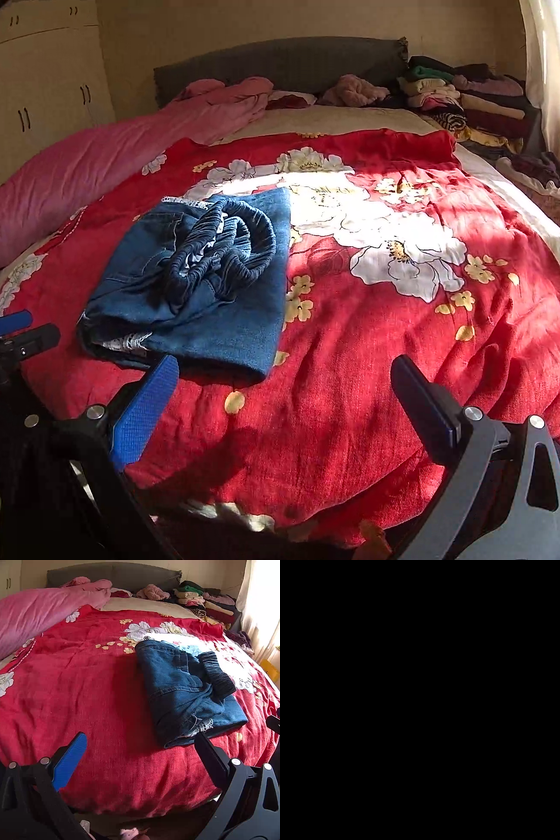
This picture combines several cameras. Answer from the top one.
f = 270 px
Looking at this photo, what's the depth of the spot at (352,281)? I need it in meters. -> 0.230 meters
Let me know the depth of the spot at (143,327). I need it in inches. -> 7.4 inches
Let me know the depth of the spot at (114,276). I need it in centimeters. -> 20.9 centimeters
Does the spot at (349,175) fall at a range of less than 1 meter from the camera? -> yes
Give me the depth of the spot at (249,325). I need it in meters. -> 0.196 meters
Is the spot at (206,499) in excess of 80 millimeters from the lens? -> yes
